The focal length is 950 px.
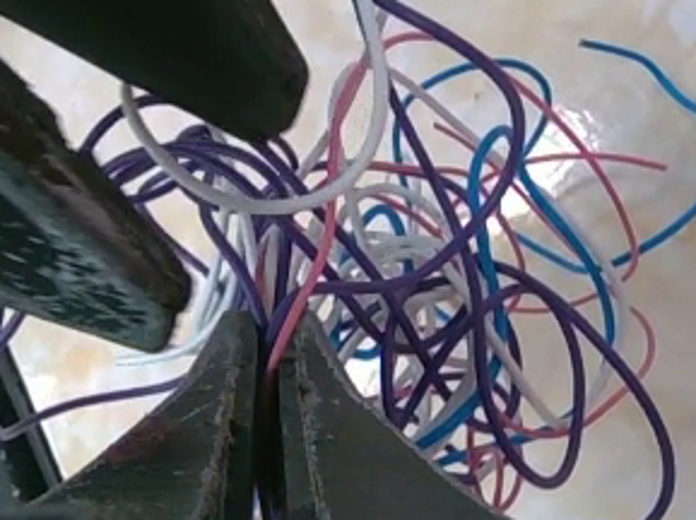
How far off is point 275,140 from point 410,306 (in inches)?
1.31

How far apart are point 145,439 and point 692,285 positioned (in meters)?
0.168

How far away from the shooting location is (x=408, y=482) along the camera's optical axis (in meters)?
0.084

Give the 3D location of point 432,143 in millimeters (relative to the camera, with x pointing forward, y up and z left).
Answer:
(275, 34, -24)

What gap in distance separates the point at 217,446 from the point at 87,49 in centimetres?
6.3

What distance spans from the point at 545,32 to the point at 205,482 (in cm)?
20.9

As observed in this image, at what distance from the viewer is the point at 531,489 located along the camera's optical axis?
238 millimetres

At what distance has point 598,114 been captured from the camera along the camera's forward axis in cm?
24.9

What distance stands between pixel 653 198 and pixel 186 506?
0.186 m

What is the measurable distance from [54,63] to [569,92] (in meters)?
0.226

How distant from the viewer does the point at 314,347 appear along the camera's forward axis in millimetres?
125

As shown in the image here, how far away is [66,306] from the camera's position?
0.105m

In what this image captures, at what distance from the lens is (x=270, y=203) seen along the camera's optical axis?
137 mm

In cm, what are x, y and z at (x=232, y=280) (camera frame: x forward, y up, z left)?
(14.3, -0.3, 1.8)

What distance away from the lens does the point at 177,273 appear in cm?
10.2

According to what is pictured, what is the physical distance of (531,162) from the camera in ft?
0.840

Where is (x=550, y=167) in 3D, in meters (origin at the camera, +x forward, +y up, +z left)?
(0.253, 0.025, -0.054)

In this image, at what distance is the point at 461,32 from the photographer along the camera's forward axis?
0.911ft
